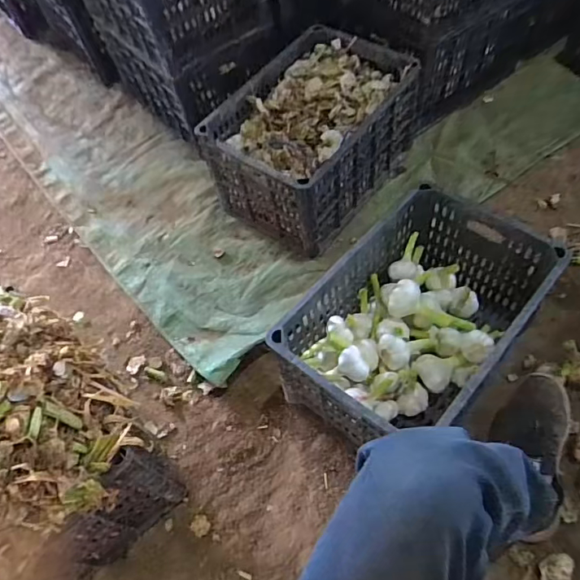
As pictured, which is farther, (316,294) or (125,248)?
(125,248)

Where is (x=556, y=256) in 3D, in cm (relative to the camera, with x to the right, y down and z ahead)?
(45.0, -5.2, 77.7)

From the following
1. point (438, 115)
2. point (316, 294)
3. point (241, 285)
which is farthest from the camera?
point (438, 115)

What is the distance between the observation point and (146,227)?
1.252 m

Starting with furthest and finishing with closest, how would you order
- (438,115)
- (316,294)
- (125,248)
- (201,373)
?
(438,115) > (125,248) > (201,373) > (316,294)

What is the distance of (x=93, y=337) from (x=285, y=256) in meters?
0.474

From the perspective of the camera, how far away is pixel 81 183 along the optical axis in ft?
4.542

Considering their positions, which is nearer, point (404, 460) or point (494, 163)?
point (404, 460)

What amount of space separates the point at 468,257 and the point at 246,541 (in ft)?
2.259

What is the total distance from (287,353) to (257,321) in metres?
0.303

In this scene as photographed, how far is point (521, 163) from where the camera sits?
1.249 m

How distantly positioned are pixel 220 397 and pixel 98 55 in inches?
48.35

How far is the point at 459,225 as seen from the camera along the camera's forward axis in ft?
3.034

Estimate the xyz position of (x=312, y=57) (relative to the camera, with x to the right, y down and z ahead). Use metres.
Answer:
(0.062, -0.556, 1.227)

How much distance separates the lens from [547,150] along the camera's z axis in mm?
1303

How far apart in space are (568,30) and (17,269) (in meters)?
1.674

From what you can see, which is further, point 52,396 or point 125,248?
point 125,248

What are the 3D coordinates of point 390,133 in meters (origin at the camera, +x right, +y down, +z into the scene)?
(0.248, -0.370, 1.188)

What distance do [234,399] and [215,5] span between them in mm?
879

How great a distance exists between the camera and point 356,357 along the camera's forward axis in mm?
773

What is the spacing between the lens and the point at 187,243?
1.200 metres

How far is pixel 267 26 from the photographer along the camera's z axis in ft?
4.137

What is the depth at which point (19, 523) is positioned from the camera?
1.987 ft
